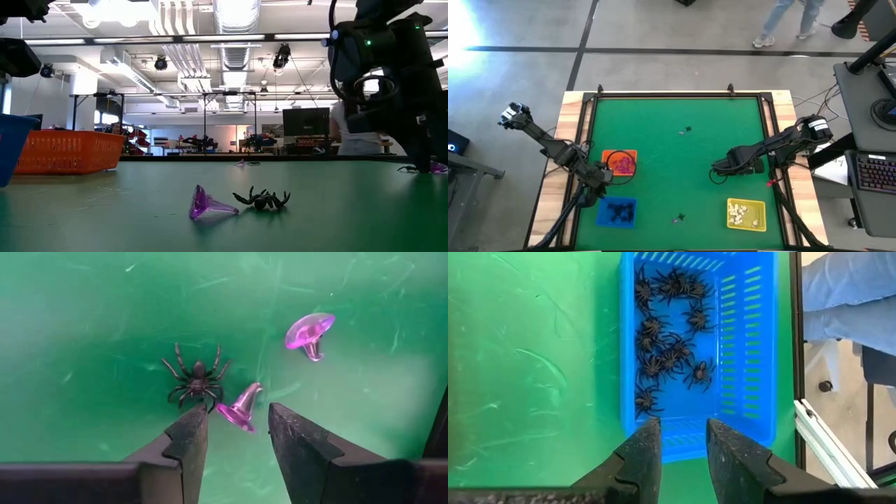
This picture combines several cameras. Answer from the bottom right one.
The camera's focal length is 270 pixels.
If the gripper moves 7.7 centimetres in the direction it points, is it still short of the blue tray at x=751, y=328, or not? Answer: yes
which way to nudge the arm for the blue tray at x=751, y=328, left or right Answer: Right.
